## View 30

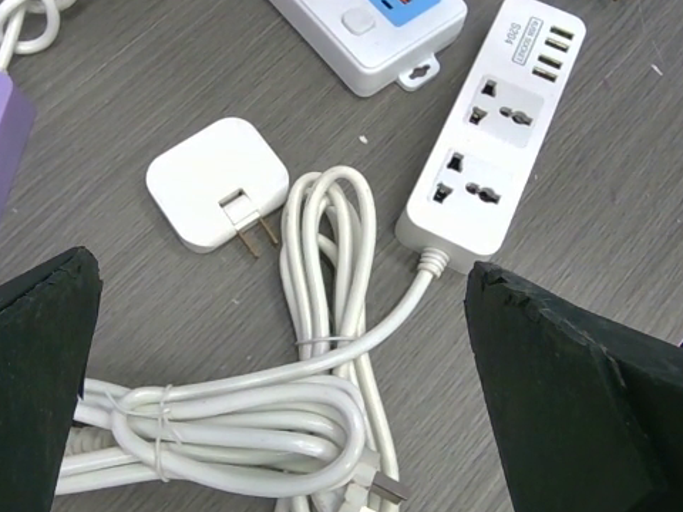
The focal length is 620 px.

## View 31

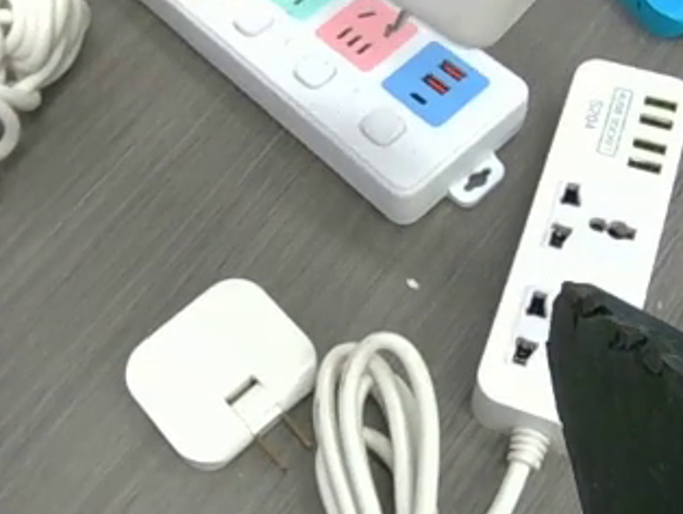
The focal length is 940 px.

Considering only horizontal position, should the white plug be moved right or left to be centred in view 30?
Right

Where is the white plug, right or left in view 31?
Left

